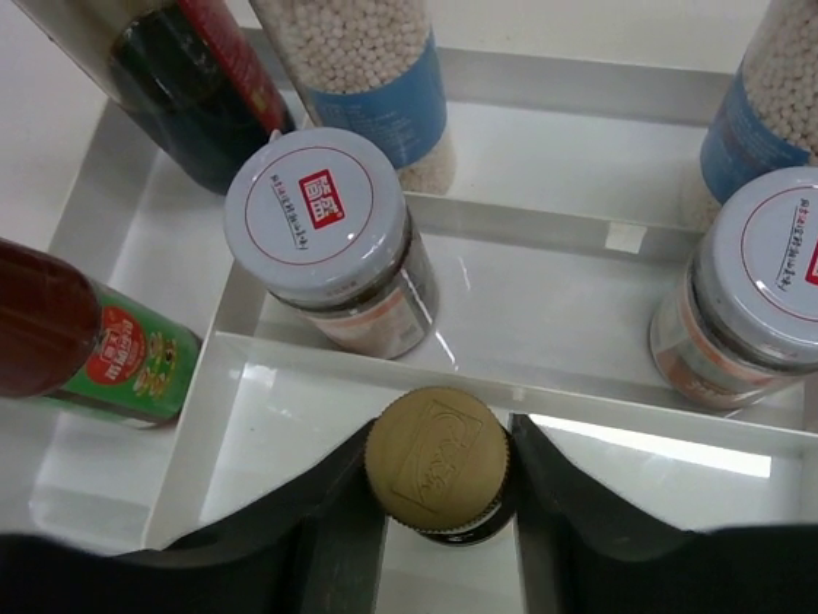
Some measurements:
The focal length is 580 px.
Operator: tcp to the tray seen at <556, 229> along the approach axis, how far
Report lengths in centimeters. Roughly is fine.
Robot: 14 cm
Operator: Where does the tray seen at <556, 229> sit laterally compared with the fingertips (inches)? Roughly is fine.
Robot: right: 2 in
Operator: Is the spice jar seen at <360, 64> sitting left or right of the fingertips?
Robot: left
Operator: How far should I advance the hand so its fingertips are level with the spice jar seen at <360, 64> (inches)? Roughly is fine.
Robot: 5 in
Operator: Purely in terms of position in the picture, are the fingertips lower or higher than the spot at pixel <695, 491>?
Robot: higher
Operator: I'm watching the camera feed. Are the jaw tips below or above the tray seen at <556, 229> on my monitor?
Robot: below
